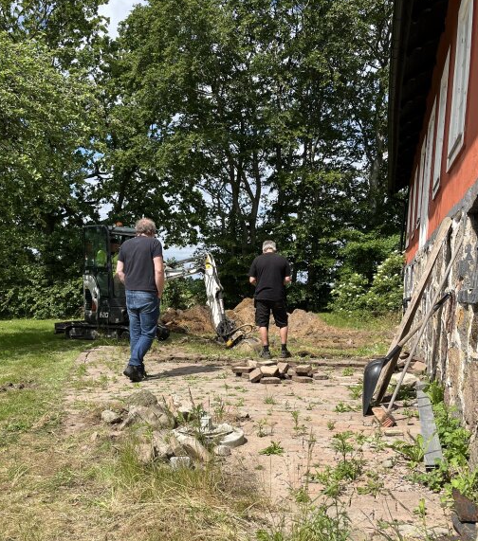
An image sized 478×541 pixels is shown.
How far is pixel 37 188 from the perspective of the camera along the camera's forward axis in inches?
520

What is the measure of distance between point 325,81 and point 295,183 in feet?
14.4

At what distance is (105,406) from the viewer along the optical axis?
233 inches

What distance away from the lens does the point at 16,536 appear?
3.06m

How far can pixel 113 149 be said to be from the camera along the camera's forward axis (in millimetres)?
28248

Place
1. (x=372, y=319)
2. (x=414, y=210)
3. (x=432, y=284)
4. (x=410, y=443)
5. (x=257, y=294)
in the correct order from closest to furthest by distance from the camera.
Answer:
(x=410, y=443), (x=432, y=284), (x=257, y=294), (x=414, y=210), (x=372, y=319)

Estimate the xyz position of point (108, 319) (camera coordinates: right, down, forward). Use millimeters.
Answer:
(-3057, 1155, 14480)

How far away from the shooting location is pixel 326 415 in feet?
20.0

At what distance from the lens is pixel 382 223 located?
2584cm

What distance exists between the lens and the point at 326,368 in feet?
32.2

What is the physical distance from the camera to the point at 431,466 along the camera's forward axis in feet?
13.5

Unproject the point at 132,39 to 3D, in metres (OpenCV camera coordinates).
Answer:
(-5.16, -11.18, 29.94)

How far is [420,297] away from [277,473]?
101 inches

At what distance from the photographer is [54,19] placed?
27.9 meters

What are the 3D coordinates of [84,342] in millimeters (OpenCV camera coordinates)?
(-3504, 1638, 14031)

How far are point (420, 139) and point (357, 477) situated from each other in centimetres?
1055

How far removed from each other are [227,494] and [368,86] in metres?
26.0

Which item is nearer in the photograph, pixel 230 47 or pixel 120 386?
pixel 120 386

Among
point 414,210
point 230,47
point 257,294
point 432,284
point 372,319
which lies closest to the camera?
point 432,284

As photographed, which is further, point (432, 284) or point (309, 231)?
point (309, 231)

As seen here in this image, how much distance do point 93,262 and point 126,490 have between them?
1134 cm

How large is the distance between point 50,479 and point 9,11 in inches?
1098

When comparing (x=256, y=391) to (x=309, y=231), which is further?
(x=309, y=231)
